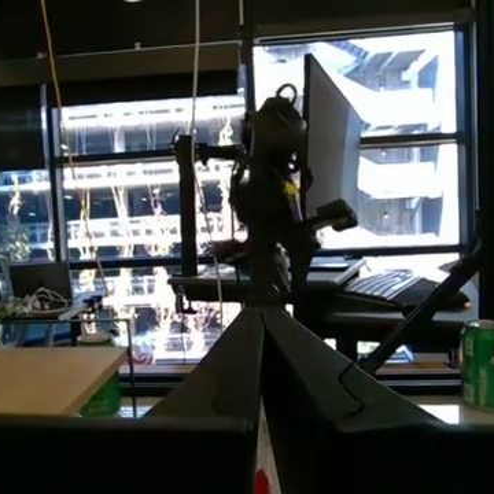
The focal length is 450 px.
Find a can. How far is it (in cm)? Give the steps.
Position in the image: (485, 335)
Edges: (487, 320), (487, 409)
Apparent size = 409 - 320 = 89 px
True size ≈ 12.1 cm
Distance = focal length * true size / apparent size = 450 * 12.1 / 89 = 61.2 cm
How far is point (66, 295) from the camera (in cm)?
259.8
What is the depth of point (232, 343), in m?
0.083
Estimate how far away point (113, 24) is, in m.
3.128
